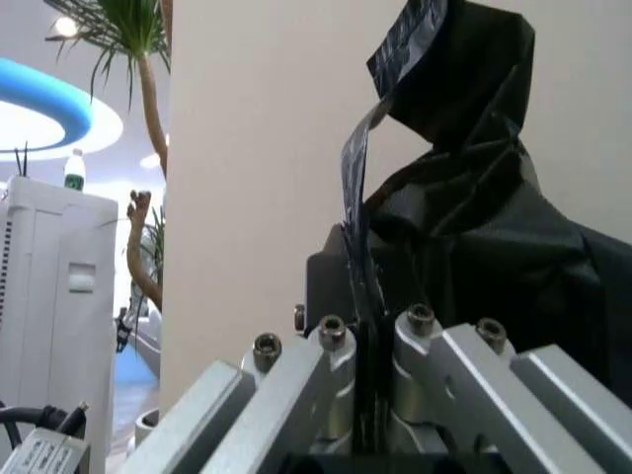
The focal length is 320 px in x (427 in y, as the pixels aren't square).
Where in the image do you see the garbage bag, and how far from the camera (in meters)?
464,109, 0.149 meters

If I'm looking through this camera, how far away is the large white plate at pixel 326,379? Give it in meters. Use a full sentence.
The camera can't see the large white plate from here.

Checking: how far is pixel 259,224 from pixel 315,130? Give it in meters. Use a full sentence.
Pixel 315,130 lies at a distance from pixel 259,224 of about 0.137 meters.

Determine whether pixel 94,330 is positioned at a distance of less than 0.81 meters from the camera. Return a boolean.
False

